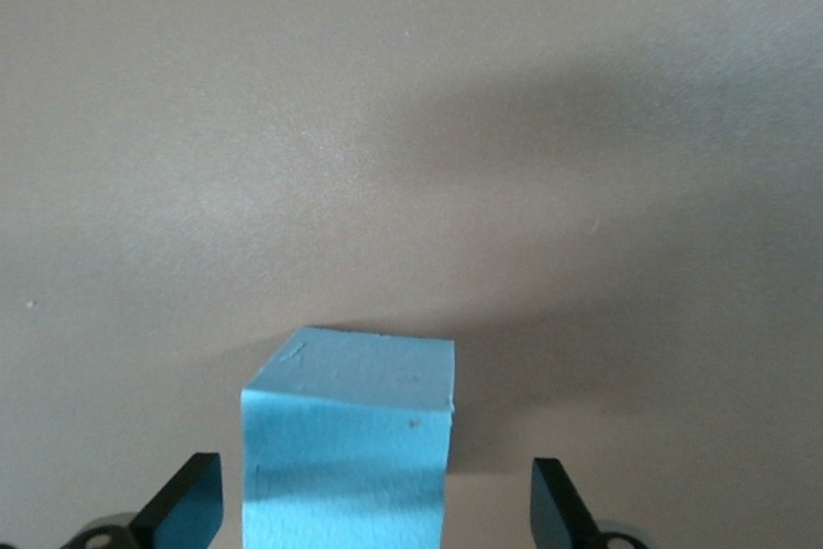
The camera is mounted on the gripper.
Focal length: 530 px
the blue block at x=346, y=412 z-depth (inches): 5.4
wrist image vertical delta from the gripper axis to the blue block at x=346, y=412 (inches): up 1.3
